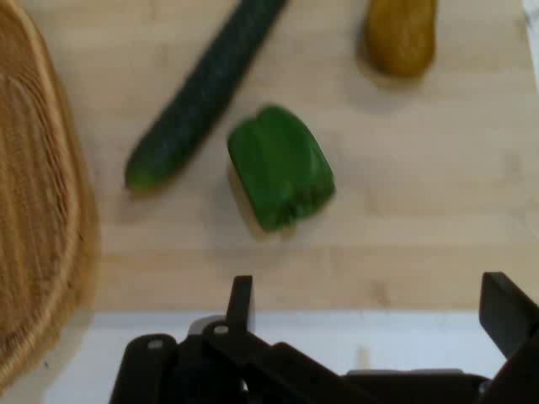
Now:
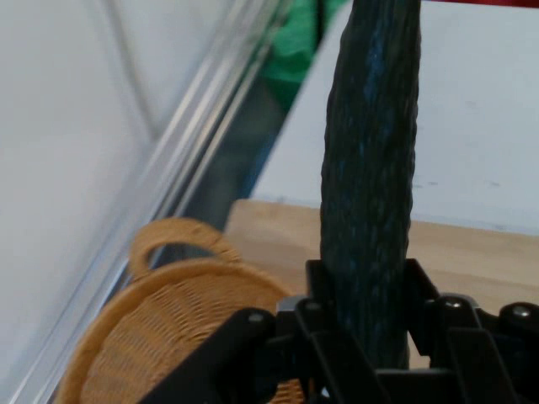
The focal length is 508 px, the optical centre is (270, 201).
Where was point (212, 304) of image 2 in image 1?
out of view
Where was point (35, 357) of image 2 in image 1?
out of view
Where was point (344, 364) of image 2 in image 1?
on the gripper
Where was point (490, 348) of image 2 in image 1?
on the gripper
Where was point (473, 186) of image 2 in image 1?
out of view
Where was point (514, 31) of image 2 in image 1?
out of view
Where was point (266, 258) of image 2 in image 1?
out of view
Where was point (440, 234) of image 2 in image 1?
out of view
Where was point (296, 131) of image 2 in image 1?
out of view
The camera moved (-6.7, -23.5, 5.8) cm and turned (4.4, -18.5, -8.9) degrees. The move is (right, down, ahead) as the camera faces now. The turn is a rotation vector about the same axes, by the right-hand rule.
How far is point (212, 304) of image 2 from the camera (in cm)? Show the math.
Match in image 1: out of view, so can't triangulate
Depth by eye: about 47.6 cm
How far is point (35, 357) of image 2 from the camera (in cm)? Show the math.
Match in image 1: out of view, so can't triangulate
Depth by eye: about 58.1 cm
